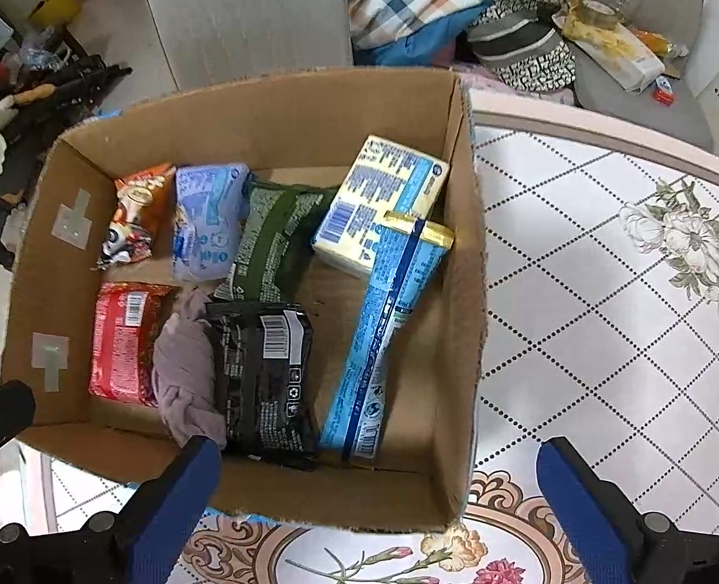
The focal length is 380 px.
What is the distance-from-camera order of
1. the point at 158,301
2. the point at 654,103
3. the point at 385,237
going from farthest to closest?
1. the point at 654,103
2. the point at 158,301
3. the point at 385,237

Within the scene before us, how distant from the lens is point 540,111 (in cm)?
31.4

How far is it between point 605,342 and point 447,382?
0.486 feet

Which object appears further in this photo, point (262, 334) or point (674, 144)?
point (674, 144)

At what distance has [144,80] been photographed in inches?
55.32

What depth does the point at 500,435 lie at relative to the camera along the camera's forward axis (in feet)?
0.839

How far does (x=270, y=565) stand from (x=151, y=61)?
6.788 ft

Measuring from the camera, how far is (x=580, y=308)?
0.890 feet

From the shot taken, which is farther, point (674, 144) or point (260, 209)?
point (674, 144)

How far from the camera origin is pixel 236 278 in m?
0.249

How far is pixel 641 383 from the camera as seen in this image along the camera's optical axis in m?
0.250

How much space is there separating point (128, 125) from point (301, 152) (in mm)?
149

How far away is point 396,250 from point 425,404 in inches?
4.43

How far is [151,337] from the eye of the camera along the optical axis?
277 mm

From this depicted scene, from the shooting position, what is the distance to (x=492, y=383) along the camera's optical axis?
0.266 m

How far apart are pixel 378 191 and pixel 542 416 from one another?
203mm

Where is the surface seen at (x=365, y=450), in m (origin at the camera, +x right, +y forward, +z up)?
(0.004, 0.245, -0.107)

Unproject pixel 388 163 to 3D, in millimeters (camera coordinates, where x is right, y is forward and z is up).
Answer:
(19, 252, 88)

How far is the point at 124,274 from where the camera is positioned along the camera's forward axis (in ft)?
1.028

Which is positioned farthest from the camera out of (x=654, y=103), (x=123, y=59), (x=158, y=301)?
(x=123, y=59)

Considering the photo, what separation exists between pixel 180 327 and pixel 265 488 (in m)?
0.132

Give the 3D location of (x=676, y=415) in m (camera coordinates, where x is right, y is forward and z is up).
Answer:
(0.280, 0.238, -0.101)

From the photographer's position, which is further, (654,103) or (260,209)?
(654,103)
